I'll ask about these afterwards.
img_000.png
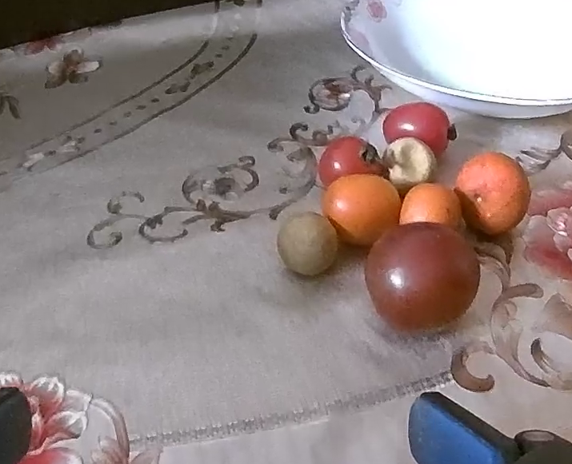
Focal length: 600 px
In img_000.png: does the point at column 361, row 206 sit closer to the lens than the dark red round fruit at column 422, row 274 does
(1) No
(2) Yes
(1) No
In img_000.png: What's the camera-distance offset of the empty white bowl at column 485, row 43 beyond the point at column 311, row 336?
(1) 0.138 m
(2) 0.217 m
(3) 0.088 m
(1) 0.138 m
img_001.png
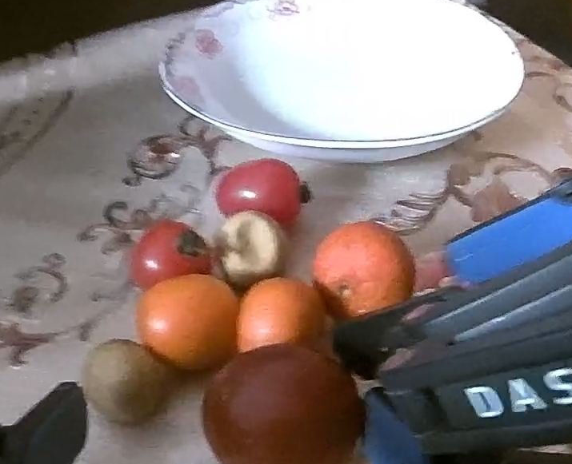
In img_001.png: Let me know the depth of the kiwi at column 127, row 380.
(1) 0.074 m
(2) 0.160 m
(2) 0.160 m
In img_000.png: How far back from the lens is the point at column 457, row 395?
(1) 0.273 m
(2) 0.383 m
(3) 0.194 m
(3) 0.194 m
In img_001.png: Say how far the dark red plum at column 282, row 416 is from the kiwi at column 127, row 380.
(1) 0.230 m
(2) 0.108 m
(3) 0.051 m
(3) 0.051 m
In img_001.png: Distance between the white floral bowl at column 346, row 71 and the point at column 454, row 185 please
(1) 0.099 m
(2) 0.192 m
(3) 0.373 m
(1) 0.099 m
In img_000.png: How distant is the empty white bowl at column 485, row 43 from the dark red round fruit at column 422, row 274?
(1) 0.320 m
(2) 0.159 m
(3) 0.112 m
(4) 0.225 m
(4) 0.225 m
